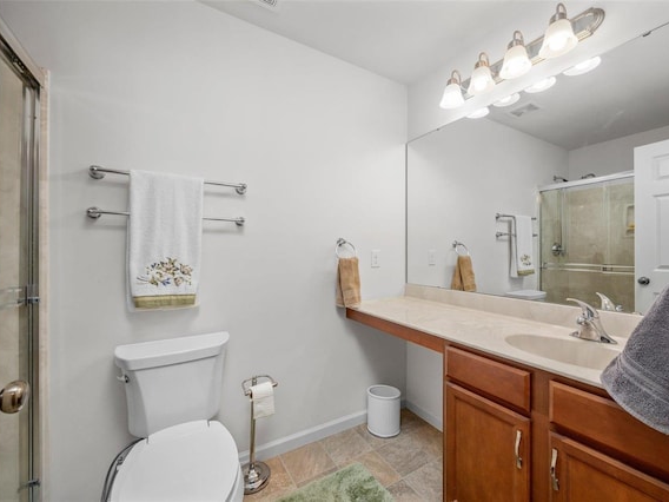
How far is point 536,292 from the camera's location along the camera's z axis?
153 centimetres

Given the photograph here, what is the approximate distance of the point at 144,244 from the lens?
4.52ft

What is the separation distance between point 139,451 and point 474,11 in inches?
98.5

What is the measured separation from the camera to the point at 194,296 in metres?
1.45

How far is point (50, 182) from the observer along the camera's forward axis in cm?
127

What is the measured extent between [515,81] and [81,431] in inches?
105

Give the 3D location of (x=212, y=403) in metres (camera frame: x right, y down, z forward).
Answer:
(-0.57, 0.72, 1.42)

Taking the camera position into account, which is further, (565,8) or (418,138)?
(418,138)

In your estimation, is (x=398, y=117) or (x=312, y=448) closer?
(x=312, y=448)

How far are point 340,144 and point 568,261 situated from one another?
4.66ft

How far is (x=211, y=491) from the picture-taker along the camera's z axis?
0.96m

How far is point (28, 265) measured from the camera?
119 cm

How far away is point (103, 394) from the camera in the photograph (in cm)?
135

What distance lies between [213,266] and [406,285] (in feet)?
4.51

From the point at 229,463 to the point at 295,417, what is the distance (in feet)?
2.51

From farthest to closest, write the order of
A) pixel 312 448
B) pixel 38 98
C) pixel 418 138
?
pixel 418 138, pixel 312 448, pixel 38 98

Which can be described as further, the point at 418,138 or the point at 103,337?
the point at 418,138

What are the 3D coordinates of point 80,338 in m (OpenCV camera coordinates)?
(-1.08, 0.38, 1.31)

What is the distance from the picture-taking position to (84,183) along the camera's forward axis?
131cm

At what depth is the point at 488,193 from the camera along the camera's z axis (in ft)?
5.91

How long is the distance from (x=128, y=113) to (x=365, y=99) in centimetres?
139

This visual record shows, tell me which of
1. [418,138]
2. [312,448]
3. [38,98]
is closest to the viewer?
[38,98]

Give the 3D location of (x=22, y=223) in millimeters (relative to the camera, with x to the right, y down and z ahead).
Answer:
(-1170, -103, 1161)
